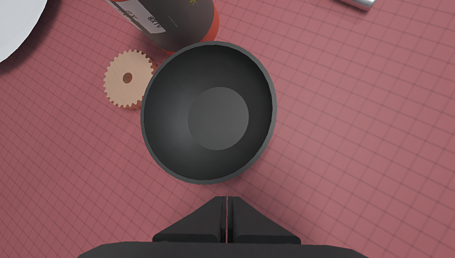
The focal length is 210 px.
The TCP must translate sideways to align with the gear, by 10.1cm to the left.
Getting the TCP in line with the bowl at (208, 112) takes 1.7cm to the left and 5.1cm up.
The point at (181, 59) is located 11.8cm from the end effector's fingertips.
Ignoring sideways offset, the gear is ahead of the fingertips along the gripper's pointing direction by 9.7cm.
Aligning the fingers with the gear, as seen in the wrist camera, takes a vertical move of 8.5cm up.
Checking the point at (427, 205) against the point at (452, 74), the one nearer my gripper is the point at (427, 205).
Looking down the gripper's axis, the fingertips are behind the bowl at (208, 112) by 7.5cm.
